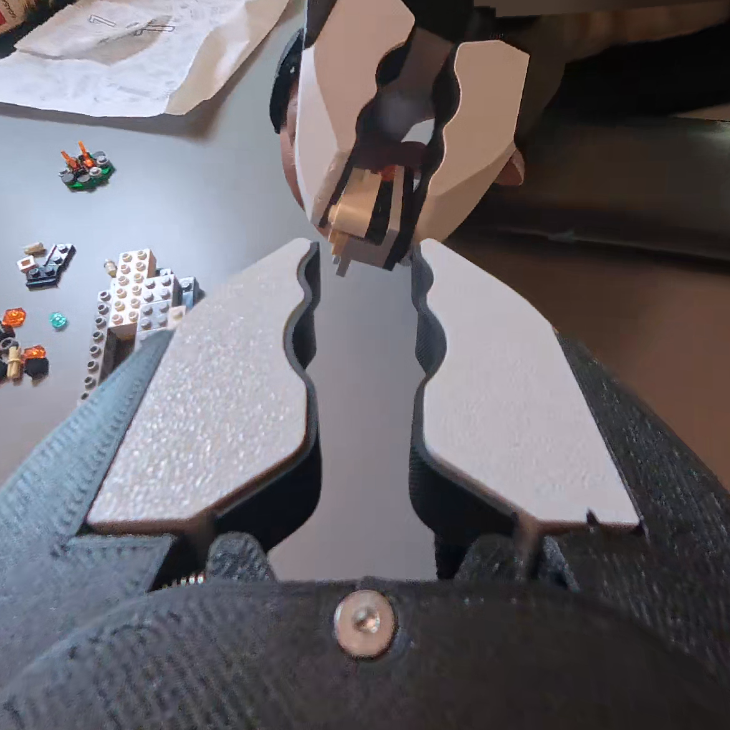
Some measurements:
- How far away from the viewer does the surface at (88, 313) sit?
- Somewhere near 26.6cm.
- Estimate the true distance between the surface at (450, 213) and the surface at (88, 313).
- Around 21.1cm.
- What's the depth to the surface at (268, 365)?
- Roughly 8.8cm from the viewpoint.
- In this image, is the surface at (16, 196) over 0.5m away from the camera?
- no
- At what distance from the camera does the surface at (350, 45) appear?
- Close to 14.3cm.
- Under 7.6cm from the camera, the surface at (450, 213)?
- no
